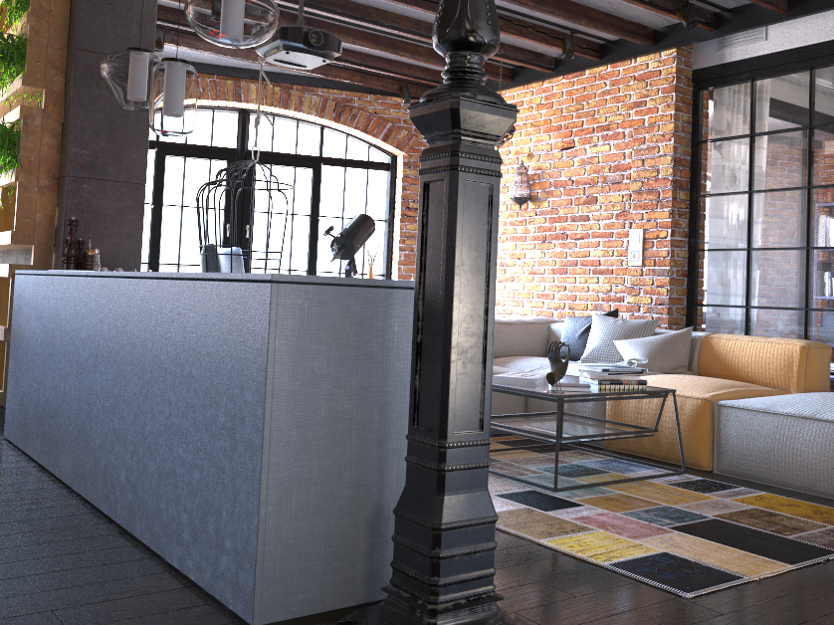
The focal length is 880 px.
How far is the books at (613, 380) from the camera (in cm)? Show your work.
Opposite edges: (579, 377), (646, 382)
Real size ≈ 31.6 cm
Apparent size = √((646 − 579)² + (382 − 377)²) = 67 px
Depth = focal length × real size ÷ apparent size = 880 × 31.6 ÷ 67 = 415.0 cm
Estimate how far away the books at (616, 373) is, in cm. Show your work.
Opposite edges: (580, 375), (646, 371)
Real size ≈ 31.1 cm
Apparent size = √((646 − 580)² + (375 − 371)²) = 66 px
Depth = focal length × real size ÷ apparent size = 880 × 31.1 ÷ 66 = 414.7 cm
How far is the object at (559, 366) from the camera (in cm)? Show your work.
Opposite edges: (555, 341), (552, 387)
Real size ≈ 20.0 cm
Apparent size = √((555 − 552)² + (387 − 341)²) = 46 px
Depth = focal length × real size ÷ apparent size = 880 × 20.0 ÷ 46 = 382.6 cm
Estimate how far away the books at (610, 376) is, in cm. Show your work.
Opposite edges: (579, 375), (640, 378)
Real size ≈ 28.7 cm
Apparent size = √((640 − 579)² + (378 − 375)²) = 61 px
Depth = focal length × real size ÷ apparent size = 880 × 28.7 ÷ 61 = 414.0 cm
